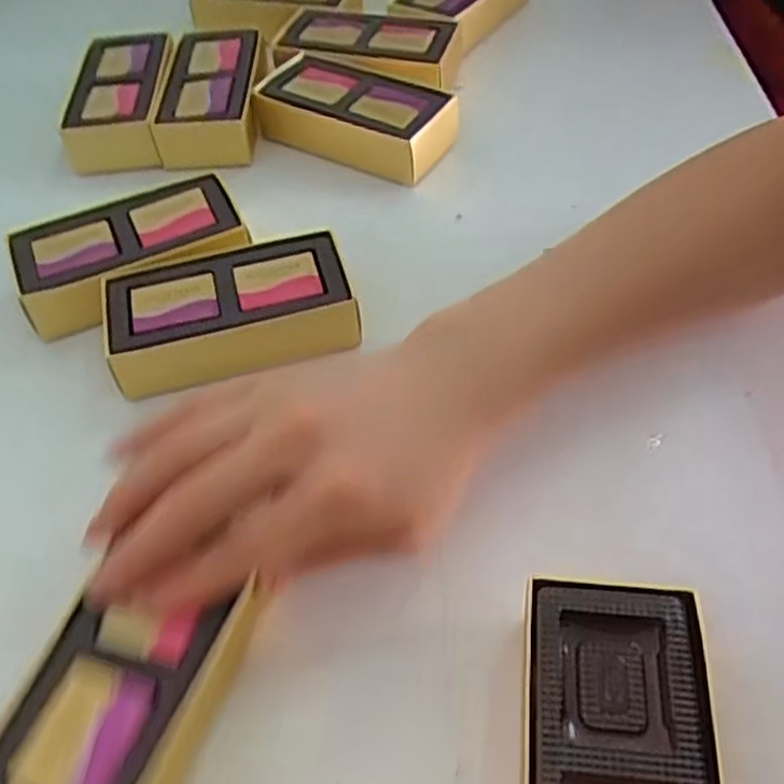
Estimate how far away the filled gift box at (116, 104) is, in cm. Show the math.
Opposite edges: (115, 35), (115, 172)
Real size ≈ 8.7 cm
Size in pixels = 172 - 35 = 137 px
Focal length ≈ 790 px
Distance from the camera = focal length * real size / size in pixels = 790 * 8.7 / 137 = 50.2 cm
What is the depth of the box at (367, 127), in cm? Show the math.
Opposite edges: (253, 91), (451, 147)
Real size ≈ 12.7 cm
Size in pixels = sqrt((451 - 253)^2 + (147 - 91)^2) = 206 px
Distance from the camera = focal length * real size / size in pixels = 790 * 12.7 / 206 = 48.7 cm
